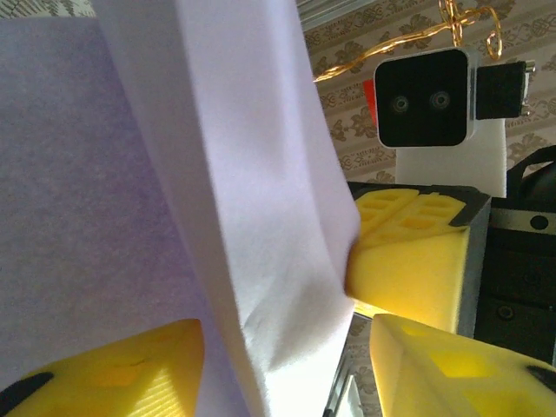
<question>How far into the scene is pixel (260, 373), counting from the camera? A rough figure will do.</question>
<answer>Around 8 centimetres.</answer>
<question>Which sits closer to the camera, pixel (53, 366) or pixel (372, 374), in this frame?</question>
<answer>Closer: pixel (53, 366)</answer>
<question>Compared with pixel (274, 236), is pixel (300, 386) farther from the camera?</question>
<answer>Yes</answer>
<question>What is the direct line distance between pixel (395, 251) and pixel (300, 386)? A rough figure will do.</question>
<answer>Around 5 centimetres.</answer>
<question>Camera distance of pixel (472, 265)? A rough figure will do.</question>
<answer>Roughly 11 centimetres from the viewpoint.</answer>
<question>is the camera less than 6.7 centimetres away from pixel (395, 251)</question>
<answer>No</answer>
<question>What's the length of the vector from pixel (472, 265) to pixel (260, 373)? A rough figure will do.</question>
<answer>Looks like 8 centimetres.</answer>
